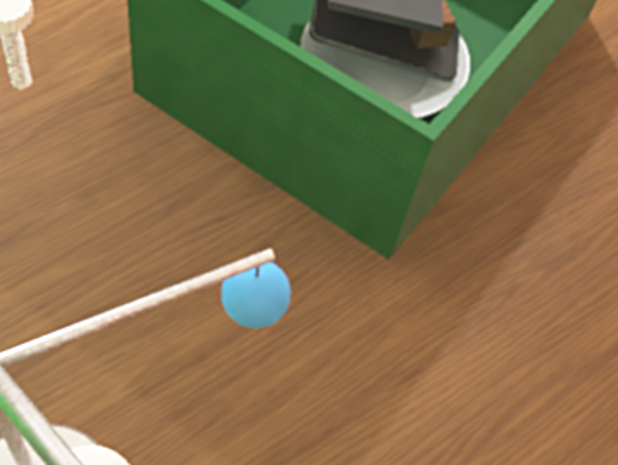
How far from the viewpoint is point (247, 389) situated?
2.394 ft

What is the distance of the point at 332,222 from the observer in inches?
32.50

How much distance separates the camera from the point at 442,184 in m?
0.820

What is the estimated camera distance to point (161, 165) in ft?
2.754

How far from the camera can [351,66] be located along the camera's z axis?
36.35 inches

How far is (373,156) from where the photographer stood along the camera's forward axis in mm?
725

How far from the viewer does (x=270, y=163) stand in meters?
0.822

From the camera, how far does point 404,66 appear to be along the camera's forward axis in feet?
2.913

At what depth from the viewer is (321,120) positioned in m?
0.733
